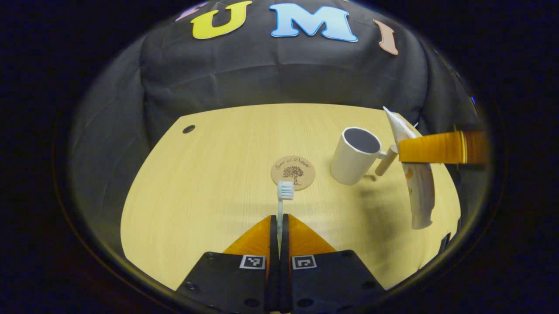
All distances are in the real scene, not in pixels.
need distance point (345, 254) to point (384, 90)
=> Approx. 79.1 centimeters
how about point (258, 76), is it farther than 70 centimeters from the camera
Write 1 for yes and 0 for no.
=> 0
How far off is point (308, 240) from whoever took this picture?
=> Approx. 8.7 centimeters
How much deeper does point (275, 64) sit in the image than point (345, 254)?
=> Approx. 36.2 centimeters
